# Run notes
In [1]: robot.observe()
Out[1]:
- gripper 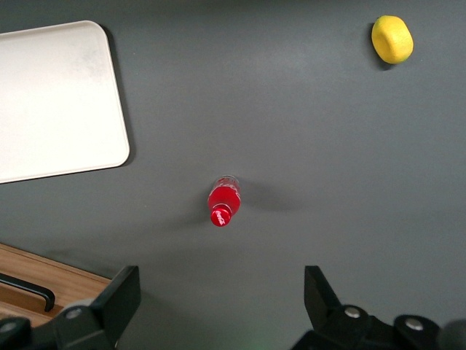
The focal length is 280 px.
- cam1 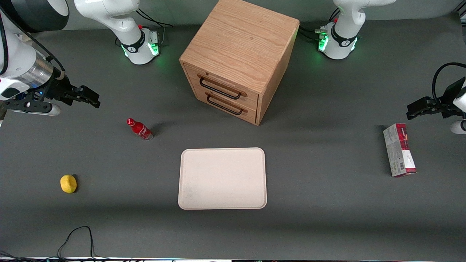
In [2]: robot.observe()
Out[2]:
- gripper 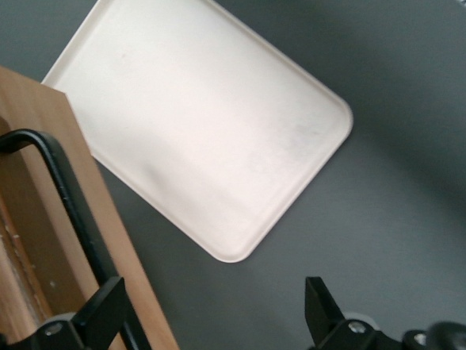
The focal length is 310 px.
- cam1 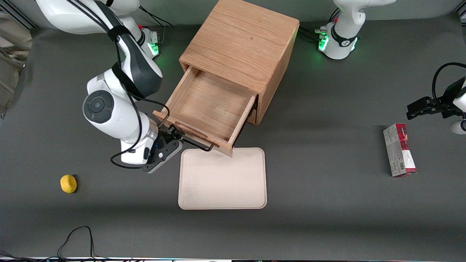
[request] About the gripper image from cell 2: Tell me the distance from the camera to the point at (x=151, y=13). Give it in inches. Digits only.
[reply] 16.5
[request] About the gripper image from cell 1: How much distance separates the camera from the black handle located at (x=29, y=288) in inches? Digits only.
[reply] 18.5
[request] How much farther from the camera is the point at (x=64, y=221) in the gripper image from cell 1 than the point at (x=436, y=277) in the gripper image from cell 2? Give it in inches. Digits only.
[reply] 7.2
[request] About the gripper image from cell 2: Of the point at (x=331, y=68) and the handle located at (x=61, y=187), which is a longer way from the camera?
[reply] point at (x=331, y=68)
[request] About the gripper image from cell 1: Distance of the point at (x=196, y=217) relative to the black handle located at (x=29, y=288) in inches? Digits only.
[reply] 12.1
